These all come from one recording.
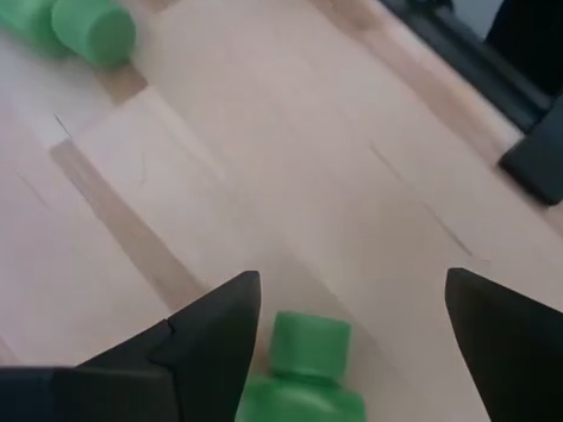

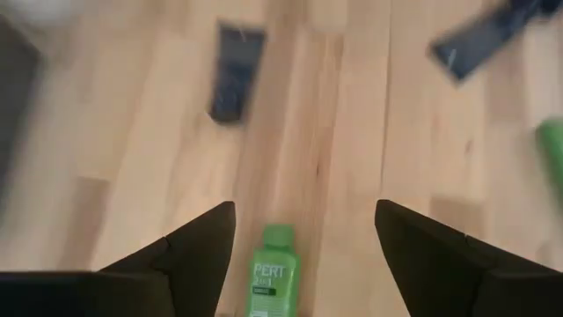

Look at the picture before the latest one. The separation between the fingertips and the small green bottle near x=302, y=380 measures 3.4 cm.
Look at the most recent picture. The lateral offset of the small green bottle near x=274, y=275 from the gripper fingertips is 1.7 cm left.
